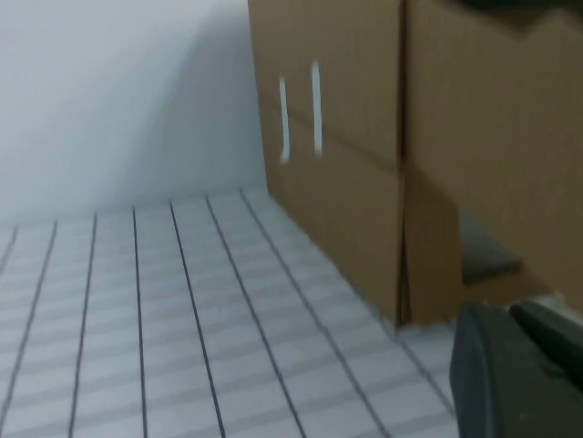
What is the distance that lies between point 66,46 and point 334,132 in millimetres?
363

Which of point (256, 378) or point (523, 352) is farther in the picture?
point (256, 378)

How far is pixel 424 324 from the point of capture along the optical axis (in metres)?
0.44

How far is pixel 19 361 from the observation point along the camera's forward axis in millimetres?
443

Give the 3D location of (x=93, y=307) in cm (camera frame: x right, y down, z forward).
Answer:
(-17.6, 7.4, 50.8)

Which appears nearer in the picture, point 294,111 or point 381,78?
point 381,78

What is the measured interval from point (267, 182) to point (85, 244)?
23.7 cm

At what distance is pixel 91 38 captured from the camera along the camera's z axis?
65.0 centimetres

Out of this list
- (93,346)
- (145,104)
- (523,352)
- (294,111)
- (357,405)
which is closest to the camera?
(523,352)

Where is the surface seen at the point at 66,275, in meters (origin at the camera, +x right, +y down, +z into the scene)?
(-0.224, 0.050, 0.568)

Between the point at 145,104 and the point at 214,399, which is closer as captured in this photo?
the point at 214,399

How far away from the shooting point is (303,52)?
1.677 feet

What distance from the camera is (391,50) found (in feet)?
1.20

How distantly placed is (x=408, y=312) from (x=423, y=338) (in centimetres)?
2.3

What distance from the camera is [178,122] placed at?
2.343 feet

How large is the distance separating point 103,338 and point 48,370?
0.162 feet

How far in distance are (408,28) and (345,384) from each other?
243 mm

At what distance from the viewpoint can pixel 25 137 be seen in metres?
0.67

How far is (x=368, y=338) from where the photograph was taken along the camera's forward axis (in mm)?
433

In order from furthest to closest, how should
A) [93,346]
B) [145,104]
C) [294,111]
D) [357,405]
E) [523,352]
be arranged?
[145,104], [294,111], [93,346], [357,405], [523,352]

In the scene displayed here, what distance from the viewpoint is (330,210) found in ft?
1.73

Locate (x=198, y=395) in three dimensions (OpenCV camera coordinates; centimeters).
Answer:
(-6.1, 11.9, 39.0)

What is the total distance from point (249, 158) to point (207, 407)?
17.14 inches
